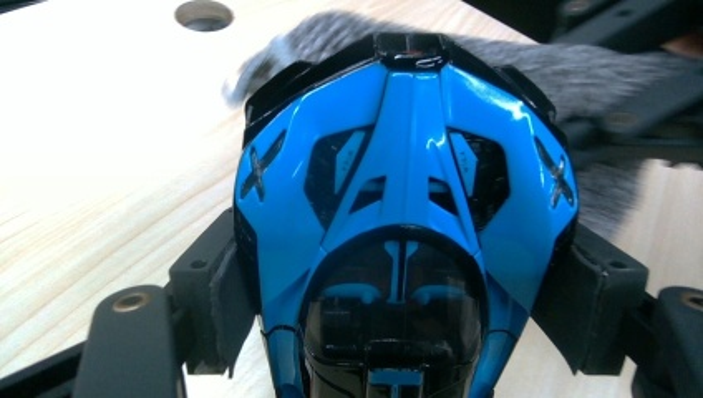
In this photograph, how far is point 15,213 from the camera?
19.6cm

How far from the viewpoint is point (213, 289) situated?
0.067 meters

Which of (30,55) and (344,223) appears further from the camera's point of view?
(30,55)

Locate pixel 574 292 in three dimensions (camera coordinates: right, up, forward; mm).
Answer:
(41, -17, 65)

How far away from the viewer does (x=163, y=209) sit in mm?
213

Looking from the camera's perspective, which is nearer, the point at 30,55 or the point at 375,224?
the point at 375,224

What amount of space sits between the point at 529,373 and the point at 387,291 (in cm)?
18.1

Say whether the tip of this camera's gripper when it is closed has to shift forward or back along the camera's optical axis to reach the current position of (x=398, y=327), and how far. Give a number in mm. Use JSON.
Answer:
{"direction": "back", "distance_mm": 46}

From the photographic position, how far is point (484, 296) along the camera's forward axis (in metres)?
0.066

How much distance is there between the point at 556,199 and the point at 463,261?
1.9cm

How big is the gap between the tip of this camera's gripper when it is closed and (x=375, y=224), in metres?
0.052

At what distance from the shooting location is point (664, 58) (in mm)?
111

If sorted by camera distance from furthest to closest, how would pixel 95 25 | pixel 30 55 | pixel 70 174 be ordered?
pixel 95 25 > pixel 30 55 > pixel 70 174

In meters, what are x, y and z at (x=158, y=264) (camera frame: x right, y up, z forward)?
(-0.106, -0.036, 0.196)

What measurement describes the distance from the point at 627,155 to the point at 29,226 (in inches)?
10.74

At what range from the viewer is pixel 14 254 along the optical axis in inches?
7.27

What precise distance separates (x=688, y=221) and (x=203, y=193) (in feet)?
1.210

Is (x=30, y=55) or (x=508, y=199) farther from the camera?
(x=30, y=55)

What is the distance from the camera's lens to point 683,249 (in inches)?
10.60

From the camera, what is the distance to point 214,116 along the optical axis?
0.258 m

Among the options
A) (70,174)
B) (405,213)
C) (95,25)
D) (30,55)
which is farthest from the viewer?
(95,25)

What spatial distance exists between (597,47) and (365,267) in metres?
0.112

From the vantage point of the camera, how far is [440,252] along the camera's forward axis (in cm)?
6.3

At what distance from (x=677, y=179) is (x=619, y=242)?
0.369 ft

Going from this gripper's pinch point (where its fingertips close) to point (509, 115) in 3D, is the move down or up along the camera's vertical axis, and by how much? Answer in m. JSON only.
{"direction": "up", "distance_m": 0.021}

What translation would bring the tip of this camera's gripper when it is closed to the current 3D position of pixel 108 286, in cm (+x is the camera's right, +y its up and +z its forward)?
(-13.5, -3.7, 7.1)

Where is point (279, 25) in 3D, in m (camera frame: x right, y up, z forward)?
(-0.067, 0.160, 0.330)
